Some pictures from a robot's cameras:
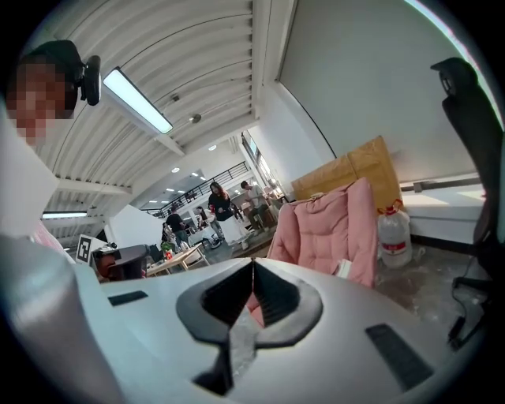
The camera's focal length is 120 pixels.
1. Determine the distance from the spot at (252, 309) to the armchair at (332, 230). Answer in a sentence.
The straight-line distance between the spot at (252, 309) and the armchair at (332, 230) is 0.61 metres.
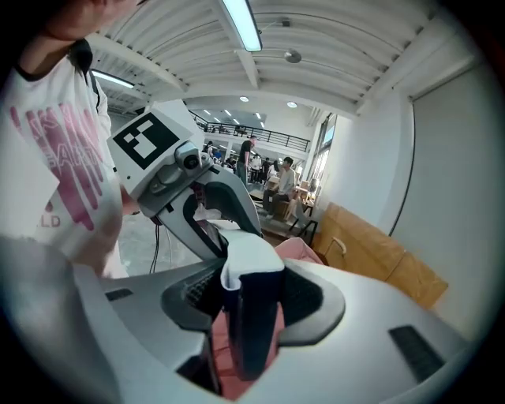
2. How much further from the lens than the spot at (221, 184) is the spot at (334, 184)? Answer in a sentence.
Subtracting the depth of the spot at (221, 184) from that of the spot at (334, 184) gives 1.92 metres.
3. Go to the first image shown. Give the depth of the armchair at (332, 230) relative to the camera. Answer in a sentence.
The image puts the armchair at (332, 230) at a depth of 0.56 metres.
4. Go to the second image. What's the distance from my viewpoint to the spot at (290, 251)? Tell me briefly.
The depth at the spot at (290, 251) is 0.54 metres.
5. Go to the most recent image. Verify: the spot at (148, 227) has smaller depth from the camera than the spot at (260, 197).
Yep
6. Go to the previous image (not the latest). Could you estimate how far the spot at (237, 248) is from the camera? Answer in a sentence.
The spot at (237, 248) lies at roughly 2.48 metres from the camera.
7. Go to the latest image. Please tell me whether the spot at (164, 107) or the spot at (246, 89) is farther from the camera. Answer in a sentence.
Between the spot at (164, 107) and the spot at (246, 89), the greater distance from the camera belongs to the spot at (164, 107).
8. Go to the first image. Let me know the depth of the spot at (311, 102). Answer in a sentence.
The spot at (311, 102) appears at a camera distance of 1.19 metres.
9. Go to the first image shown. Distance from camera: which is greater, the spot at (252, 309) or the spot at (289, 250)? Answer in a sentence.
As for the spot at (252, 309) and the spot at (289, 250), the farther away is the spot at (289, 250).
